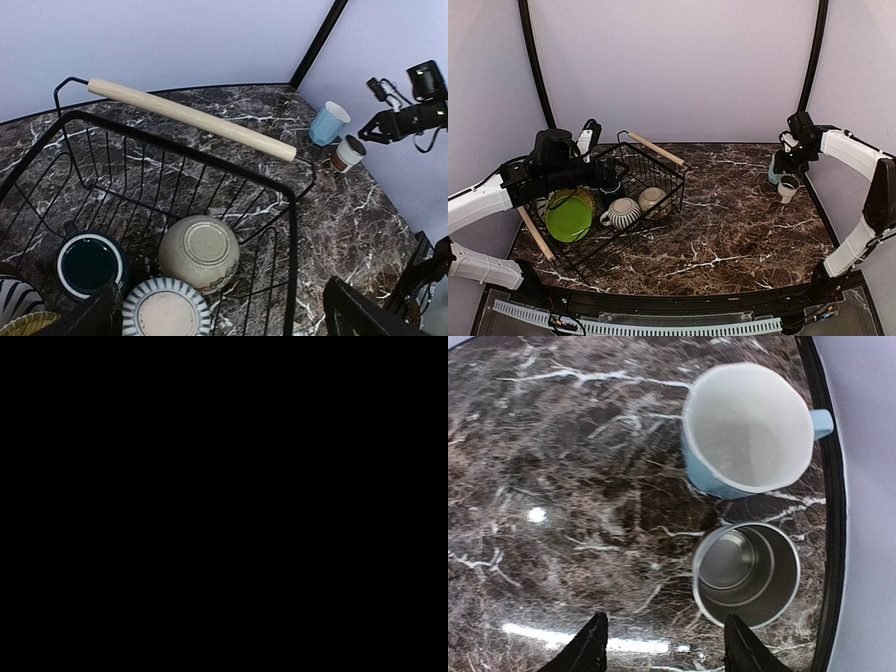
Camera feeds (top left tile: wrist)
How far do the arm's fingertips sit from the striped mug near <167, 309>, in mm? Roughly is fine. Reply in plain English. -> The gap from the gripper tips to the striped mug near <167, 309> is around 153 millimeters.
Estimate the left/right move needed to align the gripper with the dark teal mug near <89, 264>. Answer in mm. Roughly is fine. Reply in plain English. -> The TCP must translate sideways to align with the dark teal mug near <89, 264>, by 132 millimeters to the left.
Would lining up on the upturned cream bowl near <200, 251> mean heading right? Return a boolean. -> False
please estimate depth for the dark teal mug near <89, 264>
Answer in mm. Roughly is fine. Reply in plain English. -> The distance between the lens and the dark teal mug near <89, 264> is 204 millimeters.
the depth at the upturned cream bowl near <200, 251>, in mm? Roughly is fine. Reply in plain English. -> Along the camera's viewing axis, the upturned cream bowl near <200, 251> is 274 millimeters out.
